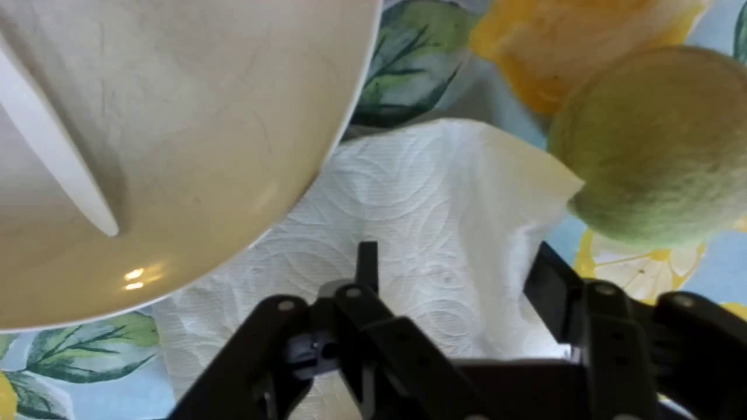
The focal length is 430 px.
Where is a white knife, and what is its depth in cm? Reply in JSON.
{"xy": [27, 105], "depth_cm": 12.9}
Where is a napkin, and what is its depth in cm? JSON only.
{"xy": [439, 188], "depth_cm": 16.8}
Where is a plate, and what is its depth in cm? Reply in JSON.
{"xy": [203, 89], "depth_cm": 13.6}
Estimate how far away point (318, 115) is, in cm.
12.9
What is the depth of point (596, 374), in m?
0.082
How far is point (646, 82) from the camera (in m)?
0.124
